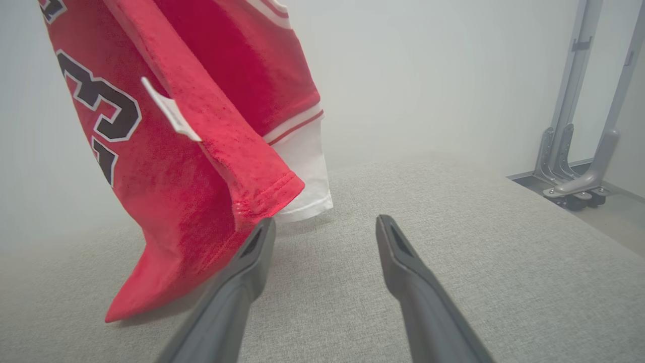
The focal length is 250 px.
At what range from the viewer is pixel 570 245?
0.240 meters

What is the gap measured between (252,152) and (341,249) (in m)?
0.163

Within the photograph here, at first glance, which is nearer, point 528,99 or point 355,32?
point 355,32

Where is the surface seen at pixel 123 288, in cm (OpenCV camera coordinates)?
(-19.7, 8.7, 24.1)

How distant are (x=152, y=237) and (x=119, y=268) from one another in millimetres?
149

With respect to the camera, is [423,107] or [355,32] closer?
[355,32]

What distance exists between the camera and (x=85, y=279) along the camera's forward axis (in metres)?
0.312

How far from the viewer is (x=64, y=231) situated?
0.776m

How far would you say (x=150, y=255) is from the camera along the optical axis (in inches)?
9.56

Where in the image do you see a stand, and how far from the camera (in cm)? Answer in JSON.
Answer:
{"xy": [591, 179], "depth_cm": 73.6}

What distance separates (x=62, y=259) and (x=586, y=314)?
0.640 metres

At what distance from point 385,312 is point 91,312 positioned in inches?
12.11

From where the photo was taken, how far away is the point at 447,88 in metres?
0.700

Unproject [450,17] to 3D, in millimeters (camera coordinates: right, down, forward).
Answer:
(323, -463, 615)

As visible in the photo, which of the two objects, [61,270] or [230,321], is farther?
[61,270]

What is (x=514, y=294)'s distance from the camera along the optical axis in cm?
20.5

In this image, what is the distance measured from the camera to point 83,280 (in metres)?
0.311

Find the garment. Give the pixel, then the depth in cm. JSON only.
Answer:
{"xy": [167, 167], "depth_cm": 20.8}

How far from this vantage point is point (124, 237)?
39.6 centimetres
